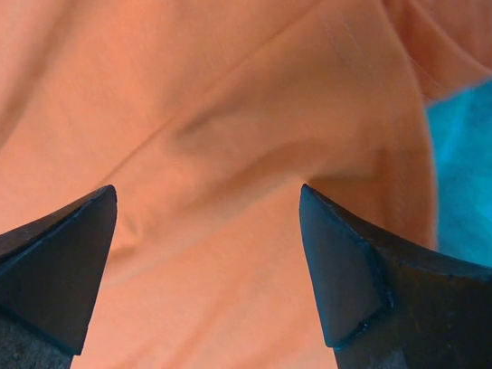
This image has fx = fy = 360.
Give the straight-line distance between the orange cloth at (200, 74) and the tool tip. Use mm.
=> Around 52 mm, I'd say.
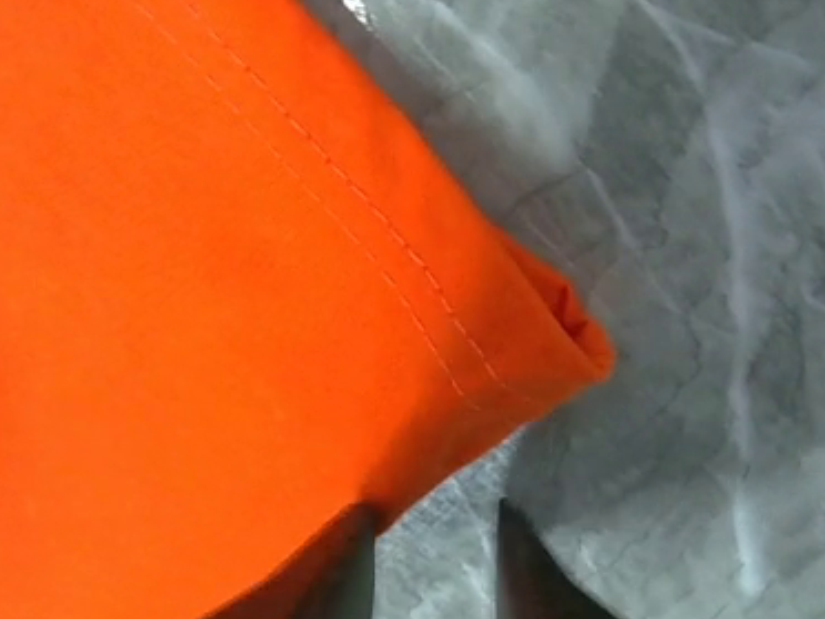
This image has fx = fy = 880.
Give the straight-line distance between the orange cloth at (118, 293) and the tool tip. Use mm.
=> Around 63 mm, I'd say.
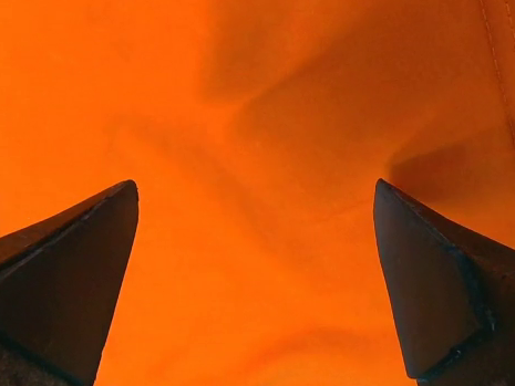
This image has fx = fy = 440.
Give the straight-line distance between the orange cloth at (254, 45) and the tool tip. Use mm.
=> Around 53 mm, I'd say.
